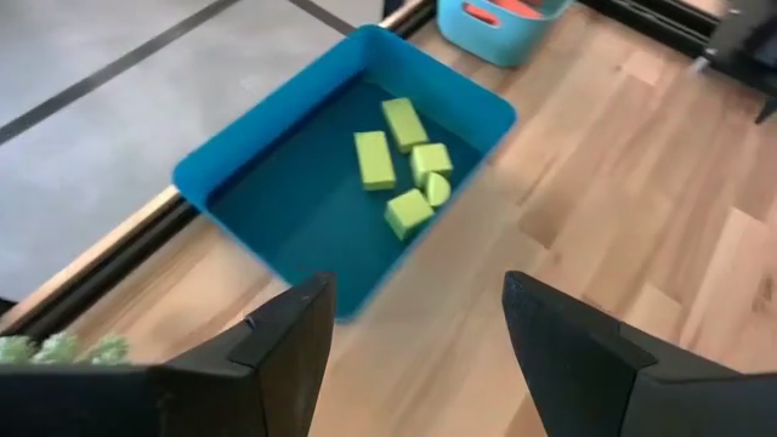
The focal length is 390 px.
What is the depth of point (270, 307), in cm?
8.0
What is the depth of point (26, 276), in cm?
120.7
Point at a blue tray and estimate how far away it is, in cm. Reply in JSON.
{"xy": [268, 180], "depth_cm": 38.3}
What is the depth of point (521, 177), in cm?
40.9
